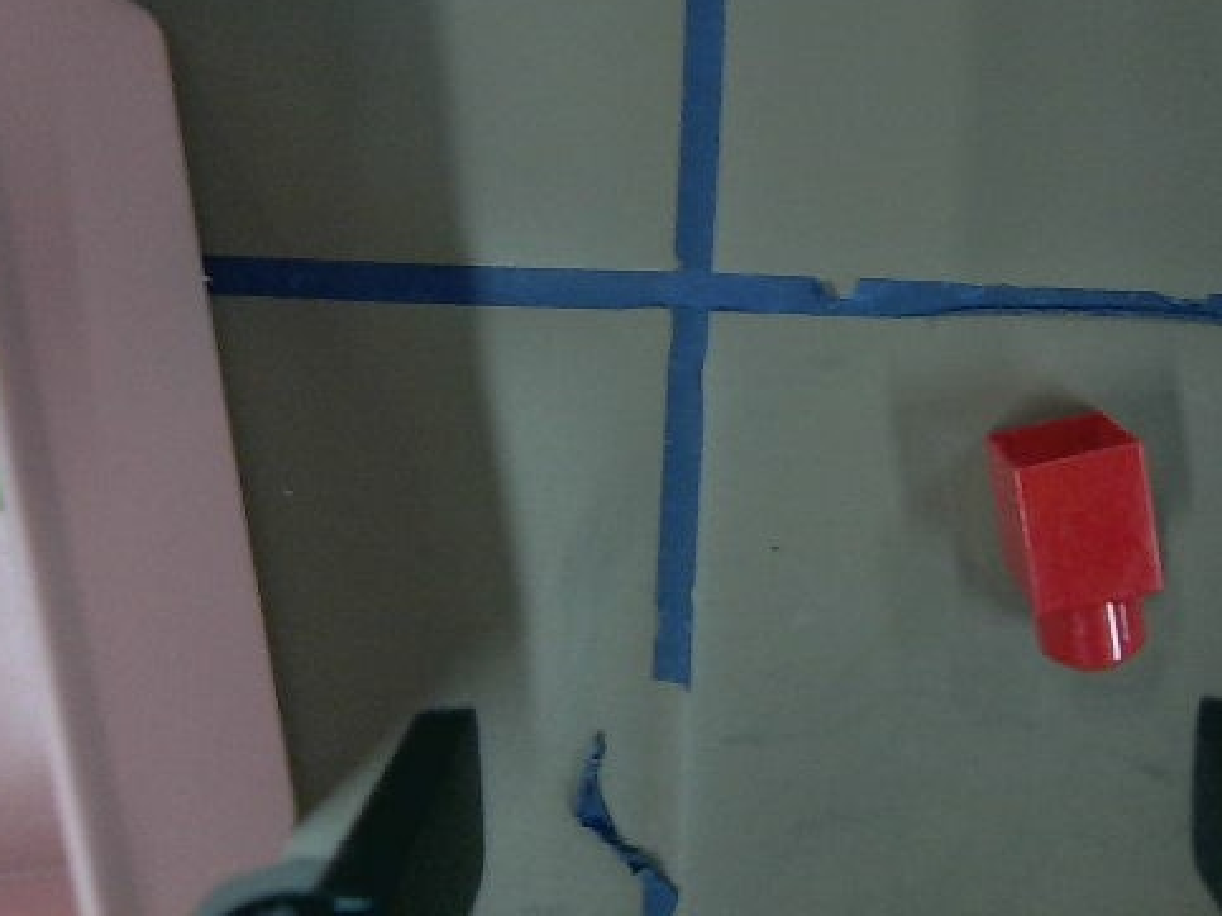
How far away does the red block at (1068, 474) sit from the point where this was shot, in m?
About 0.272 m
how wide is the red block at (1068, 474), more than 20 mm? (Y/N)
Y
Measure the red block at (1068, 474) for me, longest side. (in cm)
About 6.0 cm
